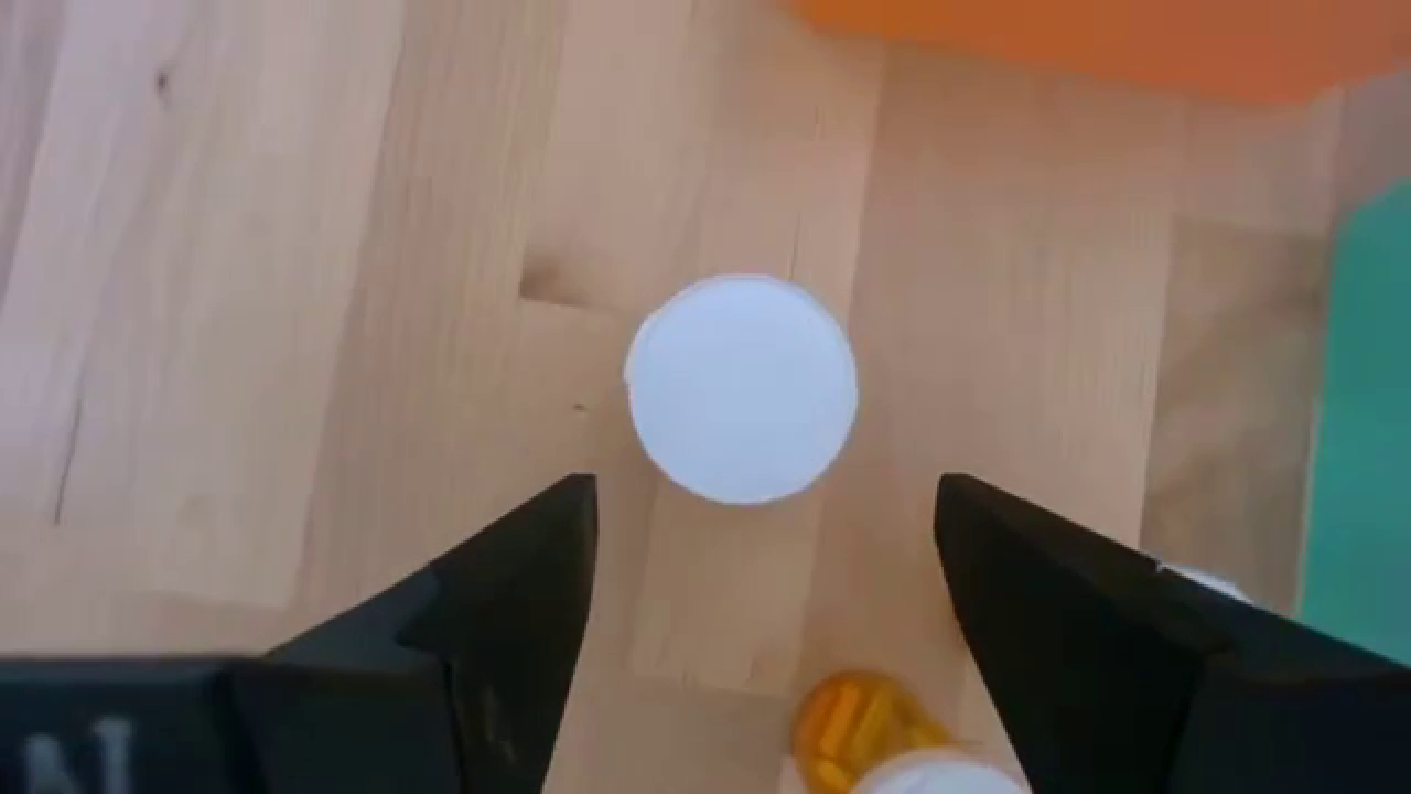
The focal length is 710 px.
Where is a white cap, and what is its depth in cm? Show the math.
Location: (741, 371)
Endpoints: (723, 276), (763, 502)
Size in pixels = √((763 − 723)² + (502 − 276)²) = 230 px
Physical size ≈ 4.2 cm
Depth = focal length × physical size / size in pixels = 710 × 4.2 / 230 = 13.0 cm
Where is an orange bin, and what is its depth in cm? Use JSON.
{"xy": [1262, 51], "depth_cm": 18.8}
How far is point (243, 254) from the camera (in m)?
0.18
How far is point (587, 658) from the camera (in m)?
0.18
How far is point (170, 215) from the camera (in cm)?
18.5
